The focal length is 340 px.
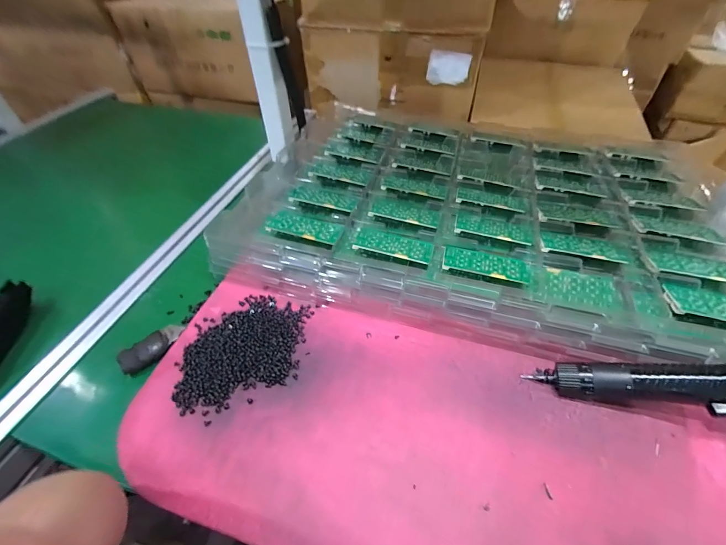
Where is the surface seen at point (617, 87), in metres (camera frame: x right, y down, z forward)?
(0.901, -0.655, 1.210)

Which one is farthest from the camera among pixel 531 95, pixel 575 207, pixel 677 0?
pixel 677 0

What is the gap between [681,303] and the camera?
35.5cm

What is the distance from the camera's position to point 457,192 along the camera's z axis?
502mm

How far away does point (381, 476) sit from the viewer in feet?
1.02

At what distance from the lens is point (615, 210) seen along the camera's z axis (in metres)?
0.47

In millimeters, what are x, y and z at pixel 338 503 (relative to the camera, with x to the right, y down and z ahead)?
(-22, 203, 300)

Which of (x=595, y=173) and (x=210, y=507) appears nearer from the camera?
(x=210, y=507)

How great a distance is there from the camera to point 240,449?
0.33m

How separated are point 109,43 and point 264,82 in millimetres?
952

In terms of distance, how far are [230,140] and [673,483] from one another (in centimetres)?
165.1

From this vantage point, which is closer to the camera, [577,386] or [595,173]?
[577,386]

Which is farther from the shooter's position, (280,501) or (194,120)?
(194,120)

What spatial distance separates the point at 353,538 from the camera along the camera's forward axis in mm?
283

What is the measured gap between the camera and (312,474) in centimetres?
31.6

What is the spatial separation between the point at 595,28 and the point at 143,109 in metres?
1.57

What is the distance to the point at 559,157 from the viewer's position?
1.929 ft

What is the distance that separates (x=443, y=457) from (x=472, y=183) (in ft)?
1.25

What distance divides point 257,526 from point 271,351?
16.3cm

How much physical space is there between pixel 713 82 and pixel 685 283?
216.8 cm

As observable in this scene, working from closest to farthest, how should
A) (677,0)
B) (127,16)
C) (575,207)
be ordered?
1. (575,207)
2. (127,16)
3. (677,0)

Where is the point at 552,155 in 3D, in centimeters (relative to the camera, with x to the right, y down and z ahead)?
(32.9, -20.2, 59.2)

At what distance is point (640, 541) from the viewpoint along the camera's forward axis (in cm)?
27.4
